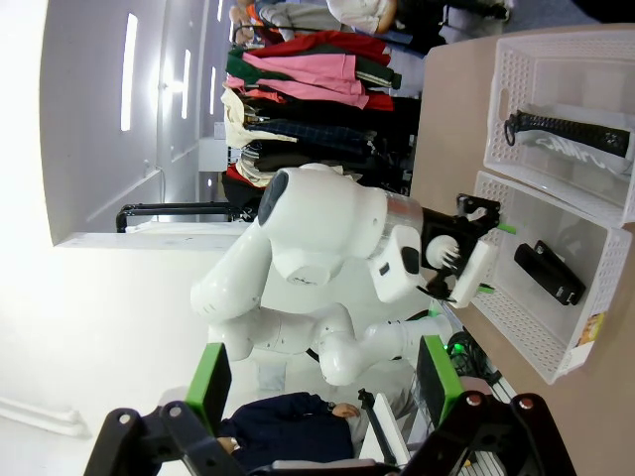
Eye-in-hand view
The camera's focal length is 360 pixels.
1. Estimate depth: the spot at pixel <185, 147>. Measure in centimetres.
About 484.6 cm.
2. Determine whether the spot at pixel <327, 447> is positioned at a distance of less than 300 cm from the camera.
Yes.
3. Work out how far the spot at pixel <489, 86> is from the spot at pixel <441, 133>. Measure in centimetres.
About 21.7 cm.
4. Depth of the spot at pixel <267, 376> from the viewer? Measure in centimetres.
About 204.8 cm.
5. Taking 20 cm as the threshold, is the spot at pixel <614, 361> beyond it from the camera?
Yes.
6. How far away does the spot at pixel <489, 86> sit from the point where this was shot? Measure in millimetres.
About 600 mm.
